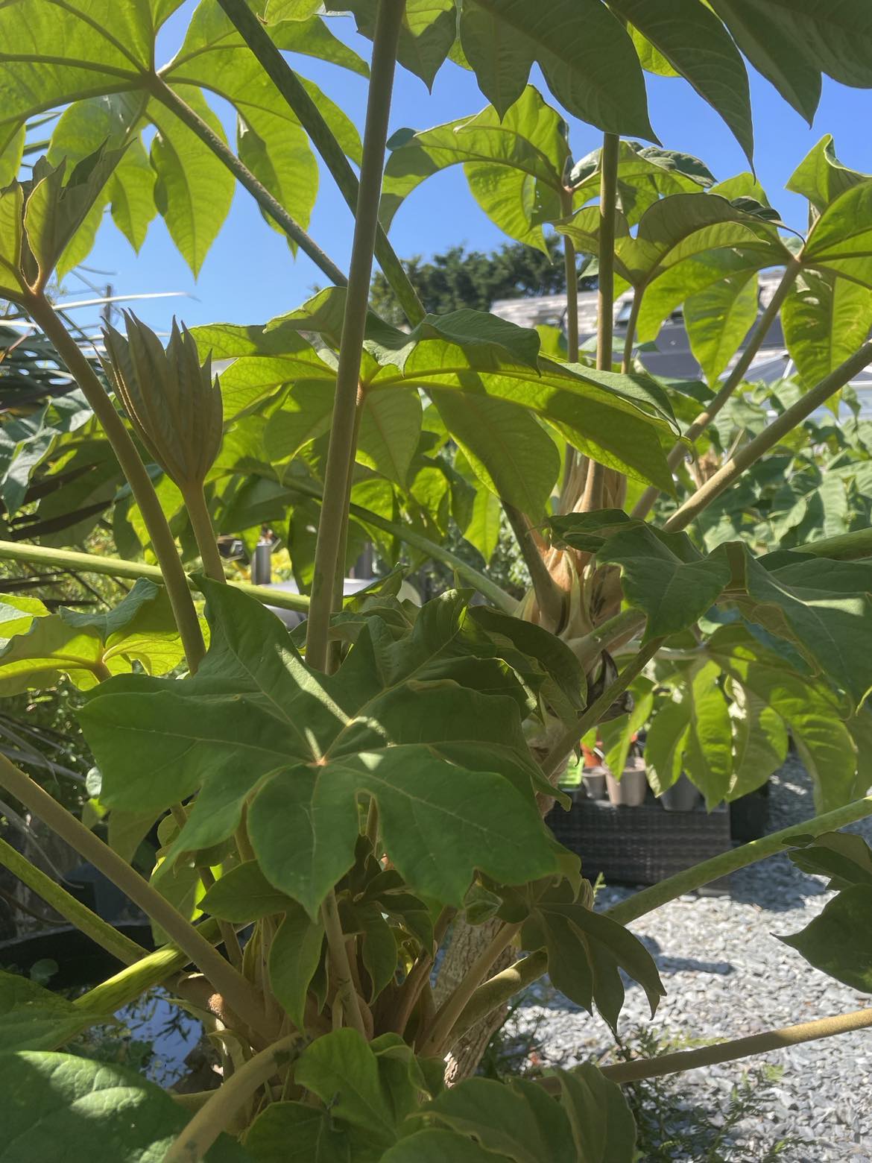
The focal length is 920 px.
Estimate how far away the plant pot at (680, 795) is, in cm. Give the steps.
Edge pixels: (665, 810), (693, 784)
Actual size ~ 13.5 cm
Apparent size = sqrt((693 - 665)**2 + (810 - 784)**2) = 38 px
Distance = focal length * actual size / apparent size = 920 * 13.5 / 38 = 326.8 cm
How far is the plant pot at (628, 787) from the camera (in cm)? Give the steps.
Edge pixels: (635, 761), (635, 807)
Actual size ~ 15.5 cm
Apparent size = 807 - 761 = 46 px
Distance = focal length * actual size / apparent size = 920 * 15.5 / 46 = 310.0 cm
